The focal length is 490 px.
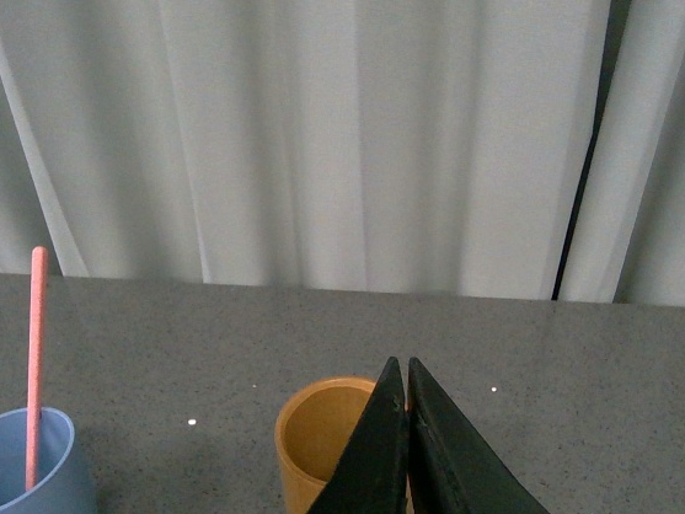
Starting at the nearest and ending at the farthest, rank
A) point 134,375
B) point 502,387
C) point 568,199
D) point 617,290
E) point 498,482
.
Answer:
point 498,482
point 502,387
point 134,375
point 568,199
point 617,290

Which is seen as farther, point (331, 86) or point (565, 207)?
point (565, 207)

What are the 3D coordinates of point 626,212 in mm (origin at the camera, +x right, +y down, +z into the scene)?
(321, -51, 545)

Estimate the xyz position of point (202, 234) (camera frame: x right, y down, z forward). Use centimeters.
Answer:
(-17.8, -2.9, 62.3)

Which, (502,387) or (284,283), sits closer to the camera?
(502,387)

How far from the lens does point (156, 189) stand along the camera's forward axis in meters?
0.63

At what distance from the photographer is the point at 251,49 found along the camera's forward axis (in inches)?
20.04

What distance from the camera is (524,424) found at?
0.44m

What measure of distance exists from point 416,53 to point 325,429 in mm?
375

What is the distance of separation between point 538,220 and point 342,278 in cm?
24.8

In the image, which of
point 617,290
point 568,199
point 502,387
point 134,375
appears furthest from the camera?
point 617,290

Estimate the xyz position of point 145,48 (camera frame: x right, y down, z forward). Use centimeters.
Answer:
(-21.2, -22.4, 52.8)

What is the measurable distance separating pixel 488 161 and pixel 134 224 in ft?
1.50

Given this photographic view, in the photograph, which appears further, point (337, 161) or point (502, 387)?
point (337, 161)

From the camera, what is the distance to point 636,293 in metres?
0.62

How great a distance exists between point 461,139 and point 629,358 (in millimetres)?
295

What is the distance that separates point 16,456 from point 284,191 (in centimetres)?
38.5

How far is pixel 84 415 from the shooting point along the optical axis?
0.47 m

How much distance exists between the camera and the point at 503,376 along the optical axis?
49.3 centimetres

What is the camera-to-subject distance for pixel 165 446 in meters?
0.43

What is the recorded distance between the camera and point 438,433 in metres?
0.07

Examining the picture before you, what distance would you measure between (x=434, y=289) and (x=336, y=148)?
234mm

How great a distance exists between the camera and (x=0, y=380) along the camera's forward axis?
51.2 centimetres
